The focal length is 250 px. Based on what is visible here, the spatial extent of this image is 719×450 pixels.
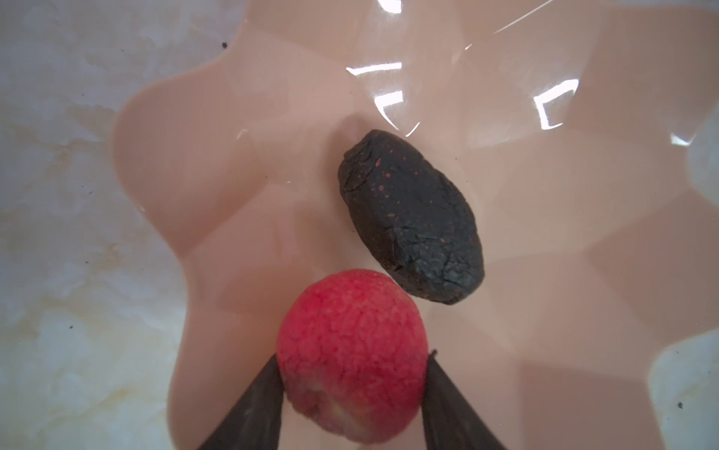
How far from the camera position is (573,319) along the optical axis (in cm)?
13.5

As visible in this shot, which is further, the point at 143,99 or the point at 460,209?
the point at 460,209

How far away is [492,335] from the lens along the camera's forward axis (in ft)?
0.48

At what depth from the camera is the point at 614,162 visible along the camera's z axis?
130 millimetres

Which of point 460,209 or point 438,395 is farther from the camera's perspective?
point 460,209

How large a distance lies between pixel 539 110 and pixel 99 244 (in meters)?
0.26

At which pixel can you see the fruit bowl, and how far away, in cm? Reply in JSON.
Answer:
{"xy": [186, 163], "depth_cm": 9.3}

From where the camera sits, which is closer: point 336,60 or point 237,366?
point 237,366

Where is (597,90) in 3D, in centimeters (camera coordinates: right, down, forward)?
(12.4, -6.3, 12.7)

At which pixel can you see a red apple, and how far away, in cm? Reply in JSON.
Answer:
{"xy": [352, 331], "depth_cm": 7.9}

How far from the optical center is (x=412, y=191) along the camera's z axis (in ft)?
0.36

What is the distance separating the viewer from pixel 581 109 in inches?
5.23

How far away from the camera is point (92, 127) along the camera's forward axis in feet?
0.46

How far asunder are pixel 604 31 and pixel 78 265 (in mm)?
290

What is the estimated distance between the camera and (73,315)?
14.0cm

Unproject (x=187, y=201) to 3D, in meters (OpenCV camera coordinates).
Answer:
(-0.062, -0.008, 0.095)

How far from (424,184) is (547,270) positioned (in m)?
0.10

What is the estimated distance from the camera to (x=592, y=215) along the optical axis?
138 mm

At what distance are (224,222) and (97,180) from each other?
3.77 inches
